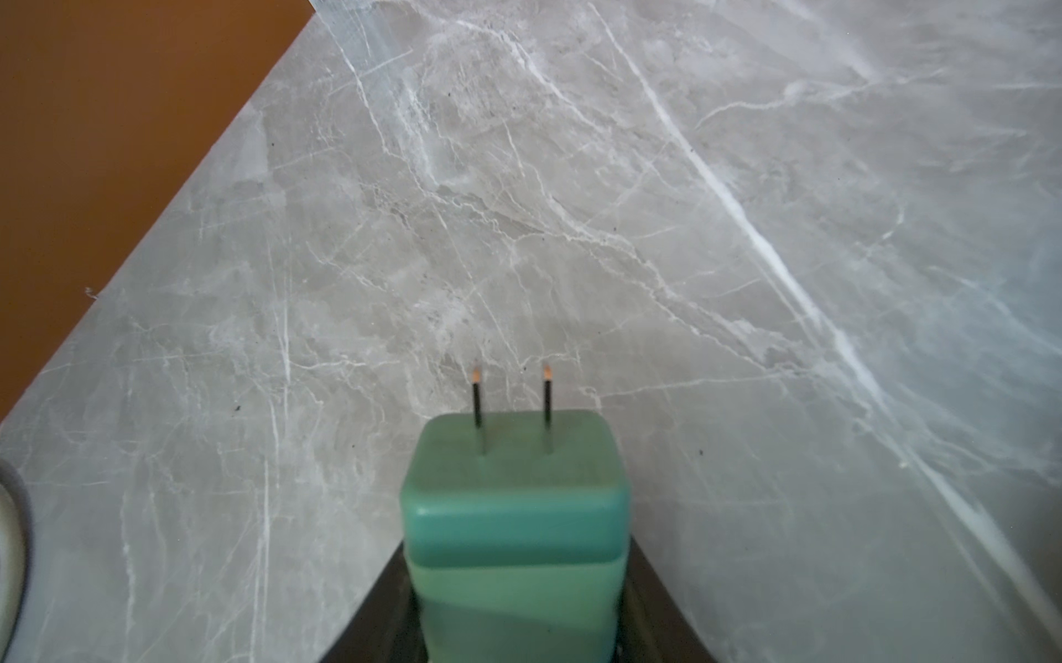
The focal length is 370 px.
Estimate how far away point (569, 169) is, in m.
0.17
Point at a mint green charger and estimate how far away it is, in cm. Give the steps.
Position in the image: (514, 491)
Opposite edges: (405, 536), (629, 536)
Size in pixels = 629 − 405 = 224 px
Actual size ≈ 3.9 cm
Distance from the camera = focal length × actual size / size in pixels = 370 × 3.9 / 224 = 6.4 cm
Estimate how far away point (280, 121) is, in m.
0.26
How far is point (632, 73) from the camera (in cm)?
18.1
